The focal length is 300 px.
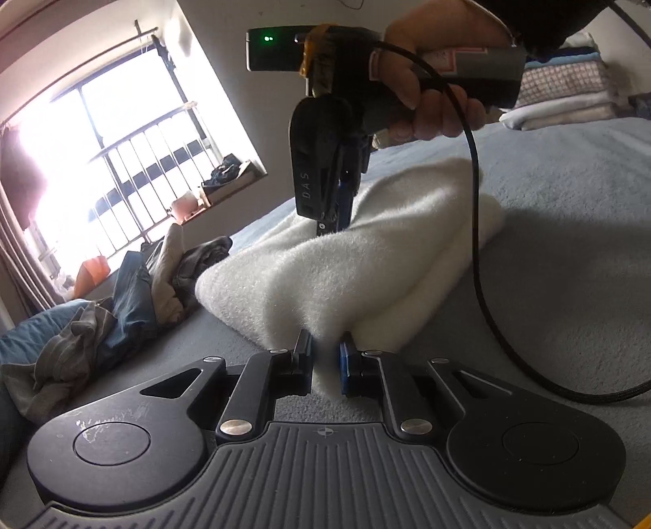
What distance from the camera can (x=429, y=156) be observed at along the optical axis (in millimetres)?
636

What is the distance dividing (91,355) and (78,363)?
1.29 inches

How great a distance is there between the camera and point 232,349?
0.887ft

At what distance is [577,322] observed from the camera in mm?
117

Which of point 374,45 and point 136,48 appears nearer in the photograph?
point 374,45

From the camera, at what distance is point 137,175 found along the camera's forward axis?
1957 millimetres

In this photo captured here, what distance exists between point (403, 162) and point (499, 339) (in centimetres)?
64.4

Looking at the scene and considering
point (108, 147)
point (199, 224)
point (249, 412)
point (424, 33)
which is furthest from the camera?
point (108, 147)

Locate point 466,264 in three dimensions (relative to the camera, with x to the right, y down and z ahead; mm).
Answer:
(99, -3, 201)

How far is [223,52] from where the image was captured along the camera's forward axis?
1466 mm

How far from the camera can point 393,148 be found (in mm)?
1052

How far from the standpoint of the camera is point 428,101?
156 millimetres

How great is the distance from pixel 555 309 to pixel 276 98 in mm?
1915

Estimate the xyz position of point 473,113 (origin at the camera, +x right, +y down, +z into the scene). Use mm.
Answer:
(89, -94, 153)

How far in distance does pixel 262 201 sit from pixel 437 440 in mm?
1760

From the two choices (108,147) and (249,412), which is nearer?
(249,412)

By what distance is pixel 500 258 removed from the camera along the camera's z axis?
20.2cm

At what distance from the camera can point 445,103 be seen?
154 mm

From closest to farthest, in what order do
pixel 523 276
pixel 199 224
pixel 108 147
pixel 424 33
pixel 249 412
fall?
pixel 249 412 < pixel 424 33 < pixel 523 276 < pixel 199 224 < pixel 108 147

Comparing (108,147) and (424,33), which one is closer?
(424,33)

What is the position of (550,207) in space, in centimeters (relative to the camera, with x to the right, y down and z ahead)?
(20.4, -5.5, 22.0)

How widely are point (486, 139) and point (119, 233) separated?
238.6 centimetres

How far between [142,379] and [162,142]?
230.7 cm
